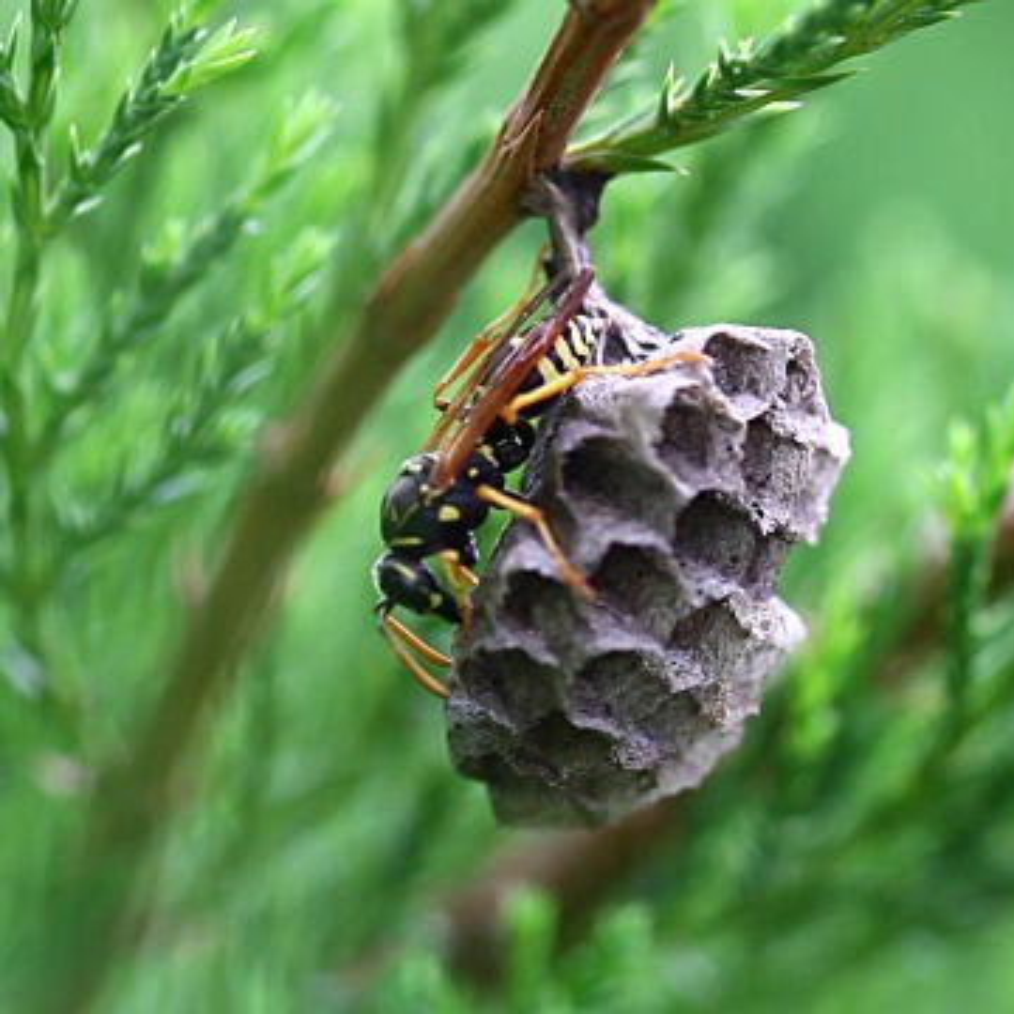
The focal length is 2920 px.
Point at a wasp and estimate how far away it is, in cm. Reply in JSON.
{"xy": [491, 457], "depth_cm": 11.8}
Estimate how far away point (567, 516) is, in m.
0.12
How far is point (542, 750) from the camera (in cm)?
12.0
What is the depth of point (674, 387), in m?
0.11
